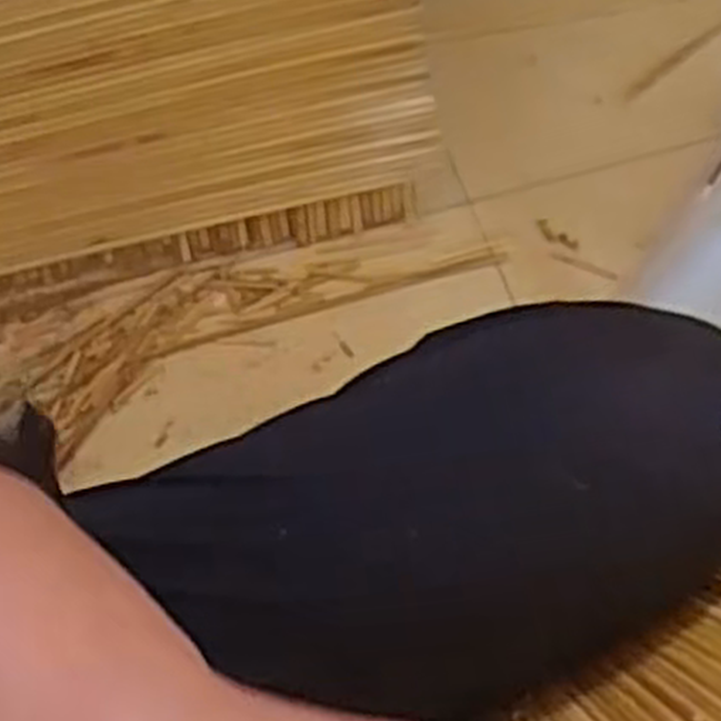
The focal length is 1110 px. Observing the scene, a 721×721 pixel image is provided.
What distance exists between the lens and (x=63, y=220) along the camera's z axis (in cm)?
78.8

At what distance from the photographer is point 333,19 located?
0.733 meters

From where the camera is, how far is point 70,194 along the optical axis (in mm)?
773

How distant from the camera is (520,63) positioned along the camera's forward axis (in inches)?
35.92

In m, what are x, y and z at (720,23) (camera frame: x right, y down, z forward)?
(0.302, -0.287, 0.955)

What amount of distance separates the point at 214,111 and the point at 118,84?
7.0 centimetres

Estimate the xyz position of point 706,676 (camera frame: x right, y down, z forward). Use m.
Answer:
(0.112, 0.101, 0.404)

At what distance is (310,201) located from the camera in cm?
82.6

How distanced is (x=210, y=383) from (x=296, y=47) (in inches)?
10.06

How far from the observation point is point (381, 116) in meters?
0.792

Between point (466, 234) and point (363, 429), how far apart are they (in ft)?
1.463

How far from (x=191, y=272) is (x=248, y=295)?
1.84 inches

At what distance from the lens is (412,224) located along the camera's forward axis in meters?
0.870

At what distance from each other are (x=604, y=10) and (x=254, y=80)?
354mm

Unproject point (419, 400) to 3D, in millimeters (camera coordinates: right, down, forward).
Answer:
(23, 14, 459)

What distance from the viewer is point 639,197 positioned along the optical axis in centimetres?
88.8

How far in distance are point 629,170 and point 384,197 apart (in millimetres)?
201

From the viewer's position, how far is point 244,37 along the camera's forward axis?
72.3cm
